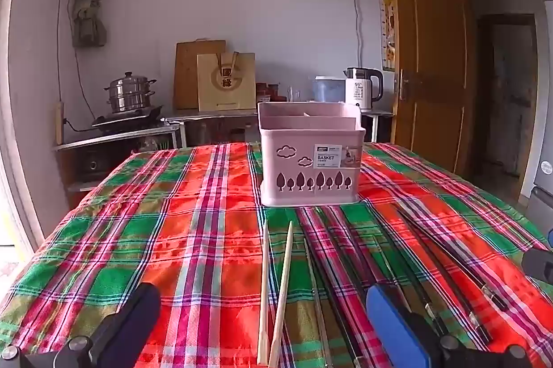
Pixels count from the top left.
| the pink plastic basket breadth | 0.139 meters |
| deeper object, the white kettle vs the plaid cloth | The white kettle |
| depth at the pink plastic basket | 0.355 meters |
